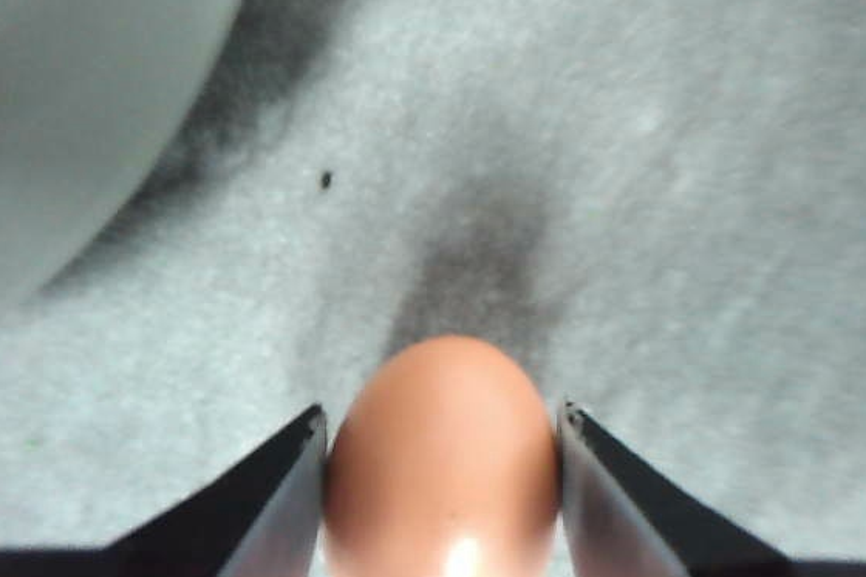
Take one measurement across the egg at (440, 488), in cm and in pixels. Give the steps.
Real size ≈ 4.1 cm
Edges: (325, 525), (555, 453)
Size in the image = √((555 − 325)² + (525 − 453)²) = 241 px
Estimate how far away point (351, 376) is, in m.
0.156
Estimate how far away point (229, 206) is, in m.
0.154
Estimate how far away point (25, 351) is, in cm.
16.0
